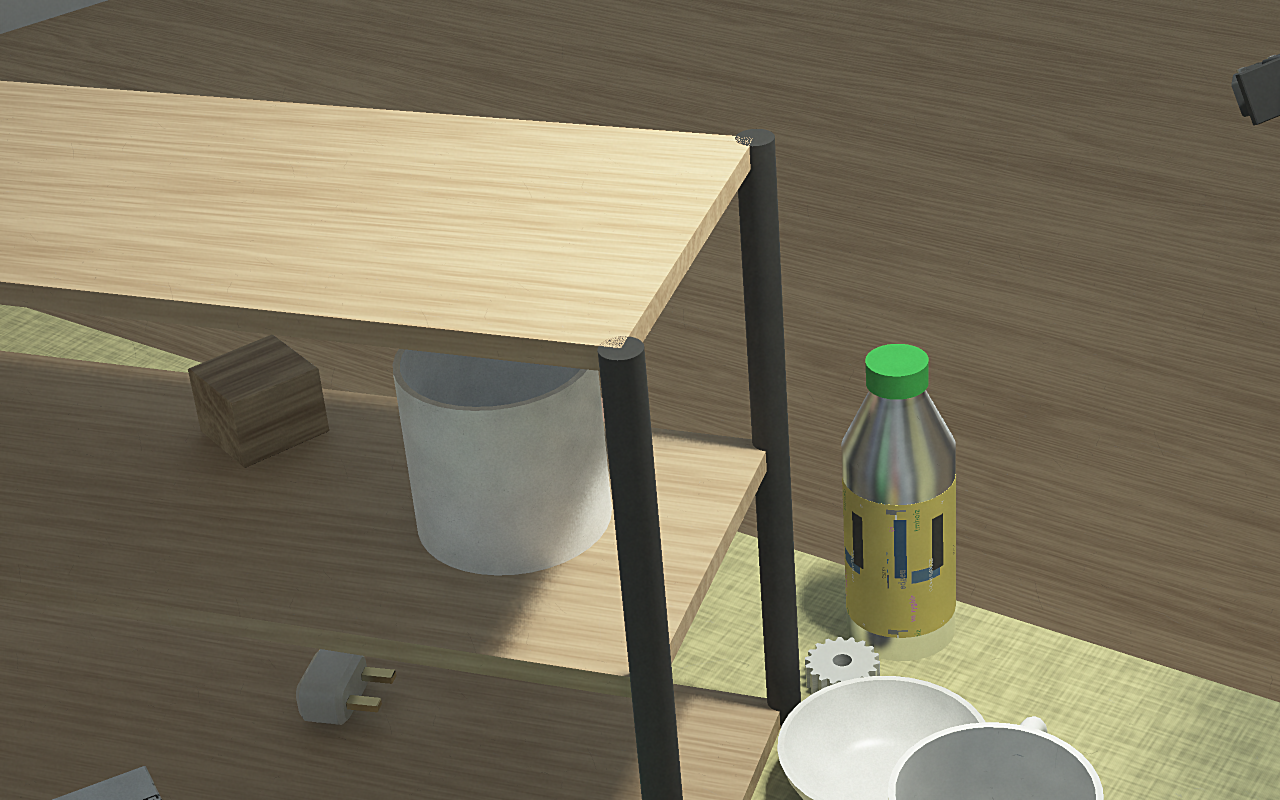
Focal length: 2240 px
**When you look at this photo, can you tell me which of the two, the bottle at pixel 899,512 or the point at 900,791, is positioned farther away from the camera that took it? Use a full sentence.**
Between the bottle at pixel 899,512 and the point at 900,791, the object deeper in the scene is the bottle at pixel 899,512.

**Between the charger at pixel 338,687 and the mug at pixel 503,460, what's closest to the camera? Use a full sentence.**
Checking the charger at pixel 338,687 against the mug at pixel 503,460, the one with less depth is the mug.

**What distance separates the point at 900,791 from the gear at pixel 839,663? A rough figure will do. Use a full sentence.**
Going straight from the point at 900,791 to the gear at pixel 839,663 covers 19 cm.

**Does the point at 1151,231 lie farther from the camera than the gear at pixel 839,663? Answer yes or no.**
yes

**what is distance of the point at 1090,533 to the camera
A rough figure will do. Use a full sentence.**
In this image, the depth of the point at 1090,533 is roughly 225 cm.

**Please estimate how far the charger at pixel 338,687 lies from the mug at pixel 503,460. A rough figure will do. Use a full sentence.**
The mug at pixel 503,460 lies at a distance from the charger at pixel 338,687 of about 23 cm.

